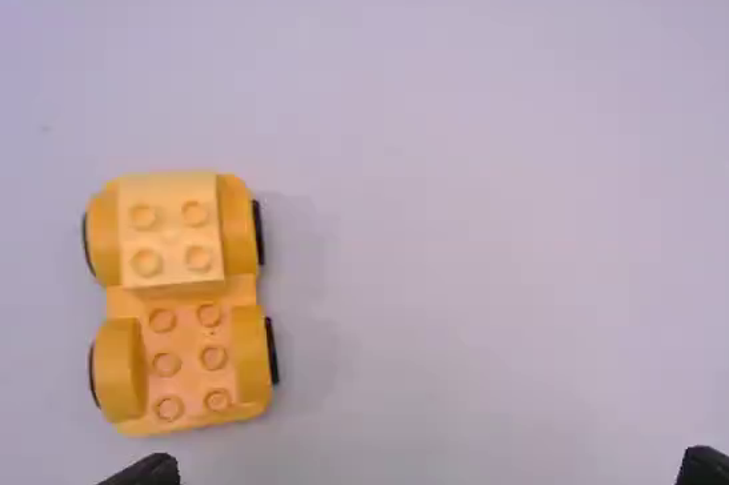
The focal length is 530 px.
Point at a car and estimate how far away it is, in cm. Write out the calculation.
Pixel: (181, 353)
Edge pixels: (169, 172), (187, 428)
Apparent span = sqrt((187 - 169)^2 + (428 - 172)^2) = 257 px
Real span ≈ 9.2 cm
Distance = focal length * real span / apparent span = 530 * 9.2 / 257 = 19.0 cm
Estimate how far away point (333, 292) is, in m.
0.23
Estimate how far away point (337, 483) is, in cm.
21.2
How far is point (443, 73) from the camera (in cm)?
26.7
